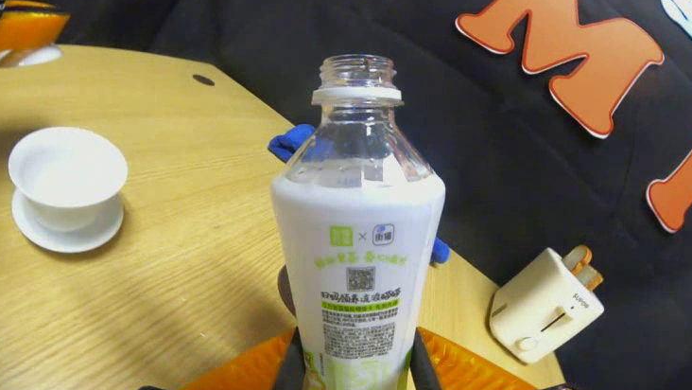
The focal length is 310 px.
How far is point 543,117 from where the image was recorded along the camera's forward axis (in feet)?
0.985

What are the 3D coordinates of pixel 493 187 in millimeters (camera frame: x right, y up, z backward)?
(191, 11, -354)

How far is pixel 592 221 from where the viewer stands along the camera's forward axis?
30.3 cm

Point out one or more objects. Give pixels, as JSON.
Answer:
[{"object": "open teacup", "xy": [68, 172]}, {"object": "worktop", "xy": [144, 278]}]

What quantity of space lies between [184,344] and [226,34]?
540mm

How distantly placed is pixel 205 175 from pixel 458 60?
325 mm

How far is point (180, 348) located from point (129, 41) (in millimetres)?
758

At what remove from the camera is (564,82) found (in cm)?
27.1

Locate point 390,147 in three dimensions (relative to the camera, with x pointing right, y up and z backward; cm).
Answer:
(1.1, 1.3, -6.9)

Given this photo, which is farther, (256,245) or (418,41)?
(418,41)

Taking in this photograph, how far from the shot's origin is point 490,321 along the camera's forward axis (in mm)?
285

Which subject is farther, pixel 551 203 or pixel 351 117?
pixel 551 203

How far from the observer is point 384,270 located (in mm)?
66

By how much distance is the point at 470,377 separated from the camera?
77 millimetres

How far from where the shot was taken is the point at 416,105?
1.186 feet

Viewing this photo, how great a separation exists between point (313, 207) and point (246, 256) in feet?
0.528

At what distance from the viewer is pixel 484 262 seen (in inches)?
15.55

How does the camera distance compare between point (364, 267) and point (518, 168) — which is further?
point (518, 168)
